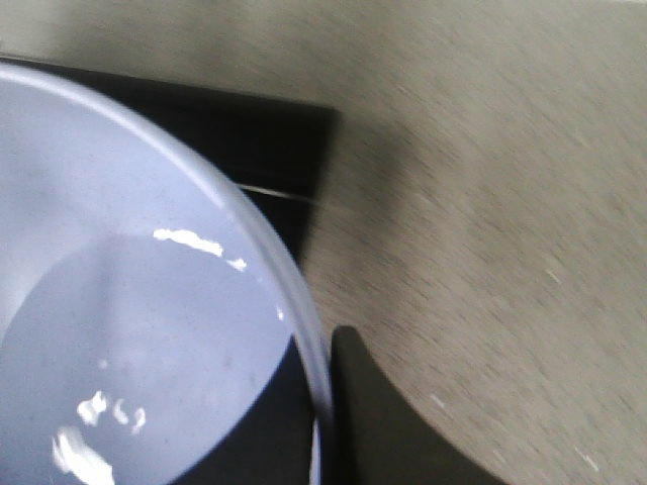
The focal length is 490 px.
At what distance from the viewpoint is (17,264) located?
14.8 centimetres

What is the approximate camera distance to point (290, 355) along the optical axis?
99 millimetres

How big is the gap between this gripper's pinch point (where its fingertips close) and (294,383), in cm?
3.0

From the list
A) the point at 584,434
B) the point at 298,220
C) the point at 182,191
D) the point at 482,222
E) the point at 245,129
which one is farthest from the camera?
the point at 245,129

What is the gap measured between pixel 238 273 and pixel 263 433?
0.217 ft

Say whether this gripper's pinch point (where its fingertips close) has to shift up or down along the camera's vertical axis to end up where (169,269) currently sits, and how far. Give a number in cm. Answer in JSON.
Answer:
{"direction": "up", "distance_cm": 2.1}

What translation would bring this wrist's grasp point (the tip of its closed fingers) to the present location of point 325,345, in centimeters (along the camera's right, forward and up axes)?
(-0.1, -1.2, 0.8)

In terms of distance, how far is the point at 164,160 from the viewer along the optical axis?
12.3cm

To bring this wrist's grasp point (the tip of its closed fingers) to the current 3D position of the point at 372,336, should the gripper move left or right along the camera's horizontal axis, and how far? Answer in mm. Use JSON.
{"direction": "right", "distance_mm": 28}

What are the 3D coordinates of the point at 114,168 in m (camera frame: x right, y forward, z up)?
(-0.055, 0.130, 0.017)

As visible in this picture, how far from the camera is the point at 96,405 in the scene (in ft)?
0.49

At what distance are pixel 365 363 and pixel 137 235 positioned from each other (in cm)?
8.2

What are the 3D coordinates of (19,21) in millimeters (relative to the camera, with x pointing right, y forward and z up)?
(-285, 462, 195)

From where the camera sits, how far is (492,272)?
307 millimetres

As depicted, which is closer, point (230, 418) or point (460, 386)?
point (230, 418)

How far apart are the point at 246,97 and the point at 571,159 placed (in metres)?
0.23

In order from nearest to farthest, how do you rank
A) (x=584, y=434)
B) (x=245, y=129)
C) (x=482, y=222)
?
(x=584, y=434) → (x=482, y=222) → (x=245, y=129)

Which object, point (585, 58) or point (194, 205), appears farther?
point (585, 58)

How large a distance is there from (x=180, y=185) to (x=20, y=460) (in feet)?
0.32

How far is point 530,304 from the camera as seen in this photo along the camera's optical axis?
0.974ft

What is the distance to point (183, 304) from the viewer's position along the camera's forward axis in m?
0.14

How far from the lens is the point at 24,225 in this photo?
14.5cm

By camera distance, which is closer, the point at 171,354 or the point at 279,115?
the point at 171,354

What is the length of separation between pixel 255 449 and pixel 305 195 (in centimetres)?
28.5

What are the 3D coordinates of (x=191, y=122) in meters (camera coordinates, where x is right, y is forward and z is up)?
(-0.105, 0.385, 0.085)

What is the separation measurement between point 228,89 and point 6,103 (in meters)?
0.28

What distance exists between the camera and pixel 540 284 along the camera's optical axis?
0.30 m
